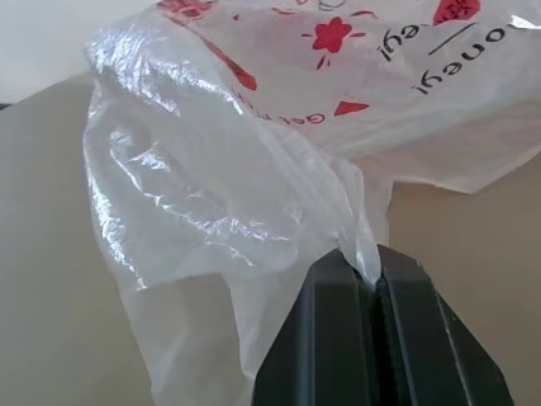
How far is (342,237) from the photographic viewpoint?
9.1 cm

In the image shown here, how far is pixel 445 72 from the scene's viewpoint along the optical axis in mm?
173

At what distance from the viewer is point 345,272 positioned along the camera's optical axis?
0.258 feet

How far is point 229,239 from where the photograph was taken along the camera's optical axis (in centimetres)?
11.3

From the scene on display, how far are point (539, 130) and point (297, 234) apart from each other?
0.117m

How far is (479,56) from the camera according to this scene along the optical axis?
0.172m

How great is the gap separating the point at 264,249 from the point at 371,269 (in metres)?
0.033

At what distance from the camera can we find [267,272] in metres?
0.103

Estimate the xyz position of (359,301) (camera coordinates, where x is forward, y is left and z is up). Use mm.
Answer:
(70, -13, -14)

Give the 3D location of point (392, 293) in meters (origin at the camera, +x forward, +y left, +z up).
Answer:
(0.070, -0.017, -0.013)

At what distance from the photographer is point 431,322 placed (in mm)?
64

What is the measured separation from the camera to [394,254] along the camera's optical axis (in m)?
0.086

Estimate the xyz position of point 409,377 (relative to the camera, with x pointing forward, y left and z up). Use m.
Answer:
(0.058, -0.017, -0.021)

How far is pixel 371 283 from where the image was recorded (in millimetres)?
76
